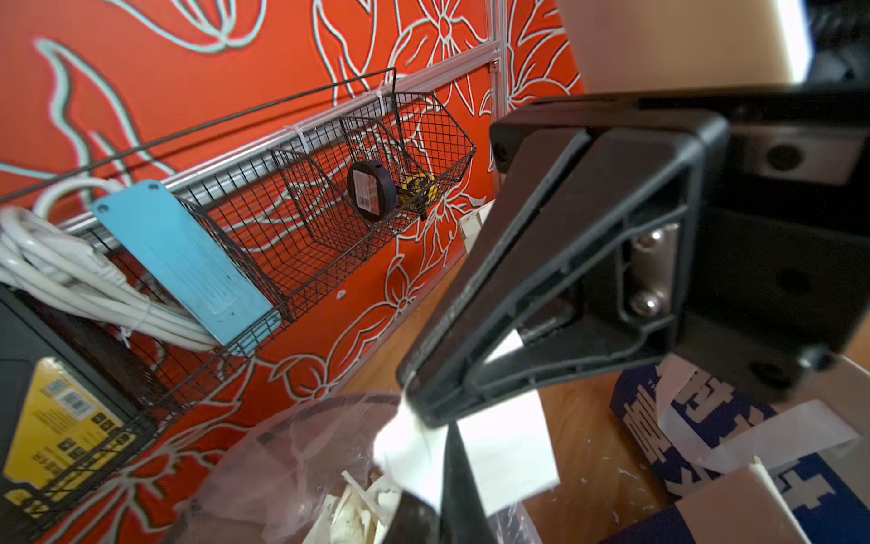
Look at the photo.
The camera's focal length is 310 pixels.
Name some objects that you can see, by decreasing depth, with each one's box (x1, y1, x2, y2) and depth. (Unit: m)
black wire basket: [0, 92, 476, 540]; 0.426 m
black round tape roll: [347, 160, 396, 222]; 0.422 m
light blue box: [92, 181, 281, 356]; 0.251 m

